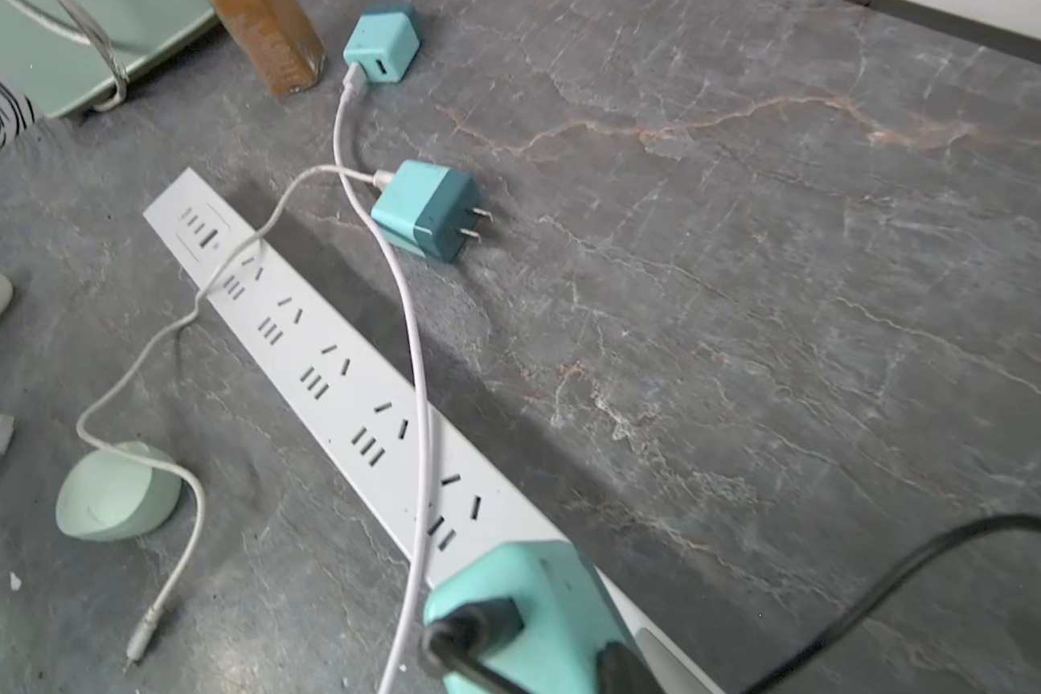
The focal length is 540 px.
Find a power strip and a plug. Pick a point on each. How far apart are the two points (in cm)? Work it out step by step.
Power strip: pixel (336, 379), depth ≈ 25.4 cm
Plug: pixel (427, 212), depth ≈ 27.6 cm
Offset across the image ≈ 8.8 cm
Depth offset = 27.6 - 25.4 = 2.2 cm
Distance = √(offset across the image² + depth offset²) = √(8.8² + 2.2²) = 9.1 cm
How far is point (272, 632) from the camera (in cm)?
23.8
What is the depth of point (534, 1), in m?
0.34
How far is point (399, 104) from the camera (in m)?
0.35
